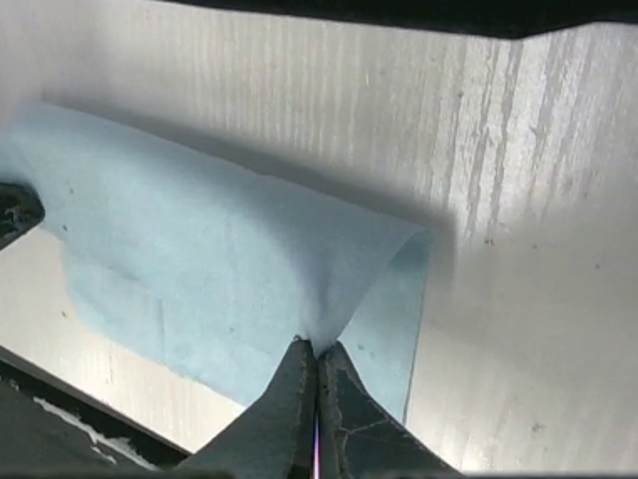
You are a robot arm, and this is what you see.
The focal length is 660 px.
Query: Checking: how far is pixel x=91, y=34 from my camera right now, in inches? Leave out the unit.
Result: 7.7
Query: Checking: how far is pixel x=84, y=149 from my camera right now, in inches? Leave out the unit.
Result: 7.4
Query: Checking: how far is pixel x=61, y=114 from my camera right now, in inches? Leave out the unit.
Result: 7.9
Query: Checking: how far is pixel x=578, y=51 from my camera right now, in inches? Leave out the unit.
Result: 4.8
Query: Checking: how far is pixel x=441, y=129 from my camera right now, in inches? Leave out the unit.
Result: 5.6
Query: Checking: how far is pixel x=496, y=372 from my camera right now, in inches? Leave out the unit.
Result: 5.9
